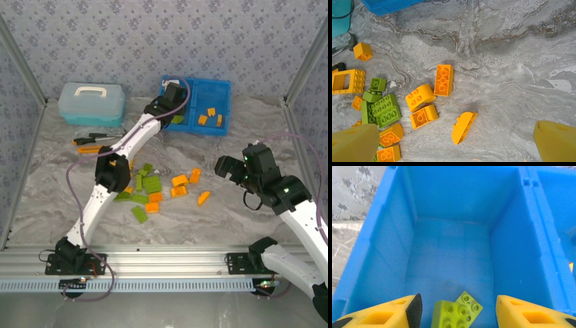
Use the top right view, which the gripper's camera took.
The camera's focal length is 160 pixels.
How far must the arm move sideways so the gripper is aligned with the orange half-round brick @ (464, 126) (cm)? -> Right 1.6 centimetres.
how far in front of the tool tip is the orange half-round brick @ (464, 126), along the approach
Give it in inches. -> 5.5 inches.
